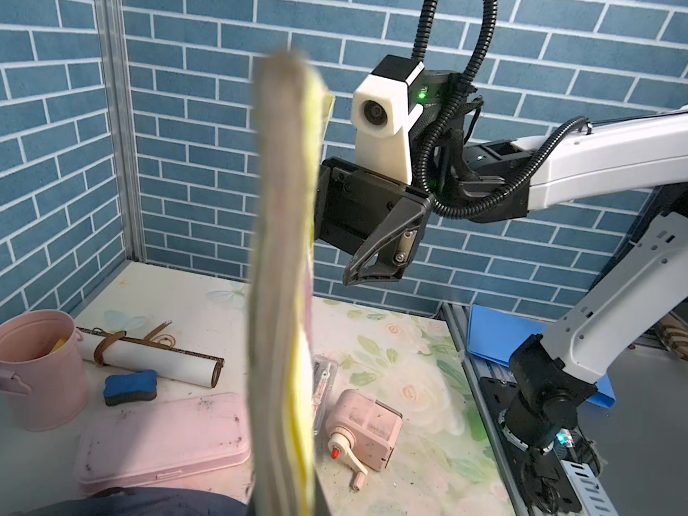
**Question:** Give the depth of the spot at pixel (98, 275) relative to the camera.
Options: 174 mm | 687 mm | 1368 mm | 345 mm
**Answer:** 687 mm

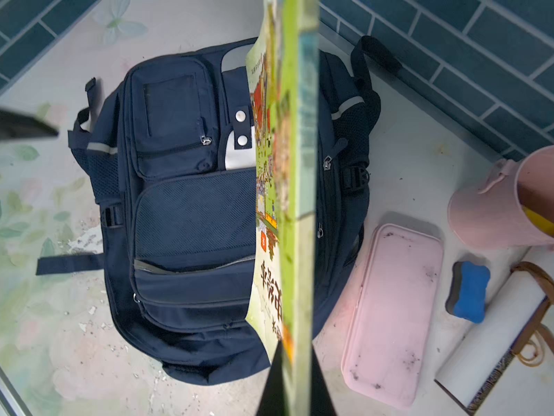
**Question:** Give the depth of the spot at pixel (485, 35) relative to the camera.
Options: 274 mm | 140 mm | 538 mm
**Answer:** 274 mm

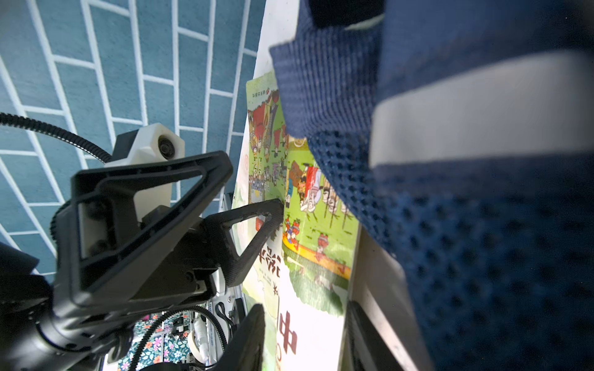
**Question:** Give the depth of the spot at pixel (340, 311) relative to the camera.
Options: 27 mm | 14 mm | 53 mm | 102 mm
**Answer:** 102 mm

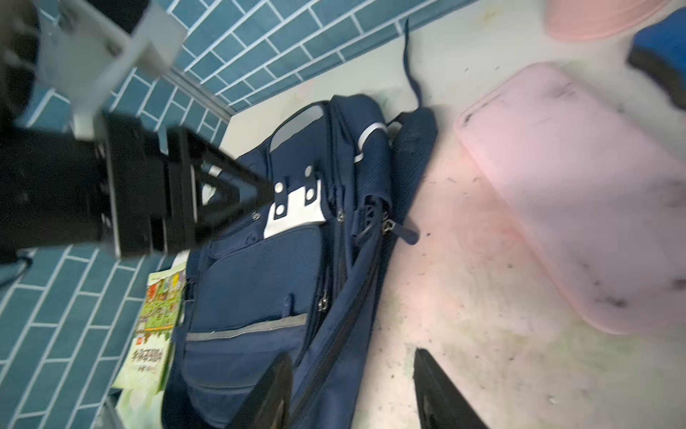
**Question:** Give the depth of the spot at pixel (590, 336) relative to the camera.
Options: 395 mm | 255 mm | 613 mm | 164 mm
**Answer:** 164 mm

